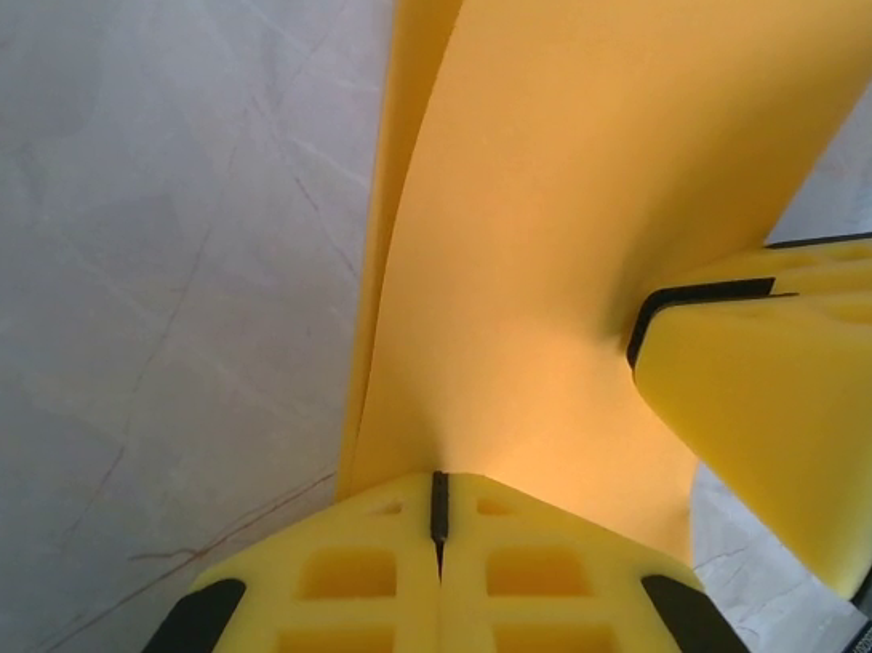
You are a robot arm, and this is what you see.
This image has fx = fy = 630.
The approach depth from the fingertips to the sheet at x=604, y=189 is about 2.4 cm.
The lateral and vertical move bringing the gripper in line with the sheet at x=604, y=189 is 2.5 cm right and 4.1 cm up.
